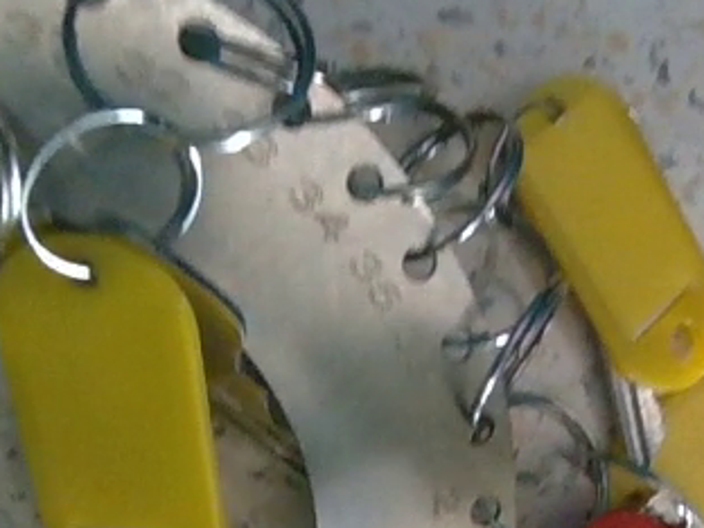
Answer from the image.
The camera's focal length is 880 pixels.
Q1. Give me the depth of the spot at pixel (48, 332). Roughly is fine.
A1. 10 centimeters

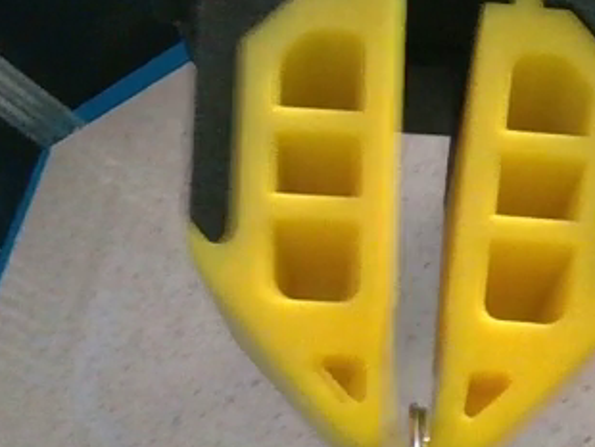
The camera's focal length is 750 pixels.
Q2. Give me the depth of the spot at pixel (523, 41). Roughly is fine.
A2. 9 centimeters

